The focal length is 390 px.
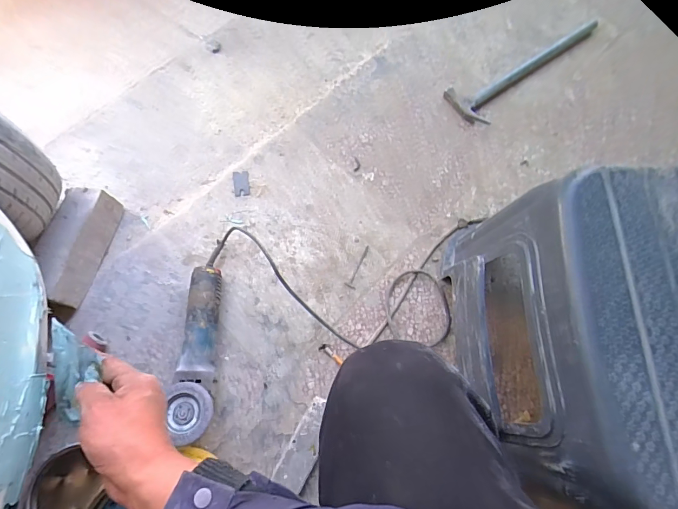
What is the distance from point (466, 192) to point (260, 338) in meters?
0.529

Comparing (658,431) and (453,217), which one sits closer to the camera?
(658,431)

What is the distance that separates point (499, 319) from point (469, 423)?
1.469 feet

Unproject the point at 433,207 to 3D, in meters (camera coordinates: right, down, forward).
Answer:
(0.202, -0.101, 0.827)

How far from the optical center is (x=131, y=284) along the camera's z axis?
0.734 meters

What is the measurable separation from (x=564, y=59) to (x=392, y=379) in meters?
1.006

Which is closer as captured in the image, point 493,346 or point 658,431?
point 658,431

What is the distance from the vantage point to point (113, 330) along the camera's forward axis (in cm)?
70.3

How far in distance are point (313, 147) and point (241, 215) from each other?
220 mm

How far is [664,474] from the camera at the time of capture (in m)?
0.374

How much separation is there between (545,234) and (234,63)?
79.4 centimetres

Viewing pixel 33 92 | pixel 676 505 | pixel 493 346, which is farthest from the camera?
pixel 33 92

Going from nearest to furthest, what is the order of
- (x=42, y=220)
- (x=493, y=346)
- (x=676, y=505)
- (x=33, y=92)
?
1. (x=676, y=505)
2. (x=42, y=220)
3. (x=493, y=346)
4. (x=33, y=92)

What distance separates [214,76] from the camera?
0.902 metres

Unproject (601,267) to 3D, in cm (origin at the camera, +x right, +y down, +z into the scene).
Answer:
(29.8, 1.5, 43.7)

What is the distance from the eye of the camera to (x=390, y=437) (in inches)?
13.06

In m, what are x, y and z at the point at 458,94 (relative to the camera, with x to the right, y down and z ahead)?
(0.274, -0.368, 0.888)

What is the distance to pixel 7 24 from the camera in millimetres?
1109

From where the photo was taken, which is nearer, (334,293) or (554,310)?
(554,310)

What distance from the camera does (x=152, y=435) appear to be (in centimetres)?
35.3

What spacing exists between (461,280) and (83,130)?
0.860 metres

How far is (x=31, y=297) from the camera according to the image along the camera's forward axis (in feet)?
1.381

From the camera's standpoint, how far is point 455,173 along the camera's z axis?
33.45 inches
